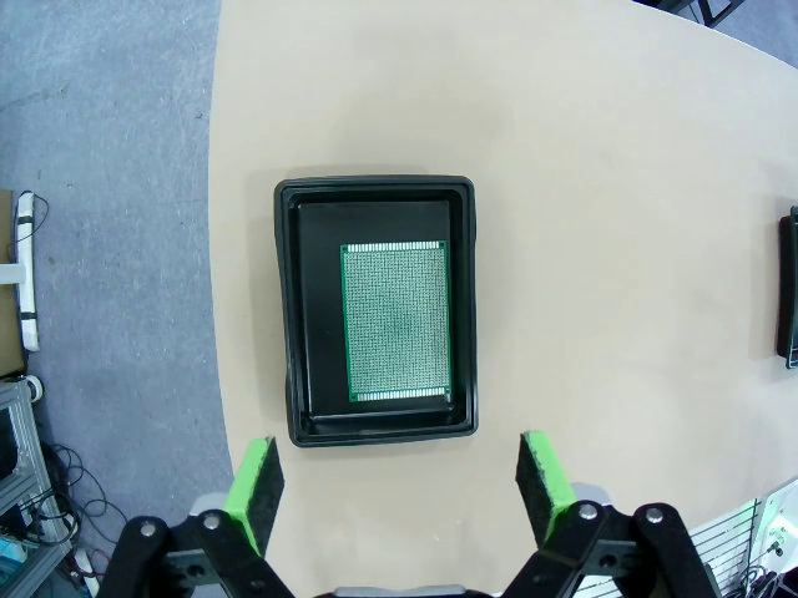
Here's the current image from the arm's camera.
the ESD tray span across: 13.5 cm
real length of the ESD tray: 19.1 cm
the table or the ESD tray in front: the ESD tray
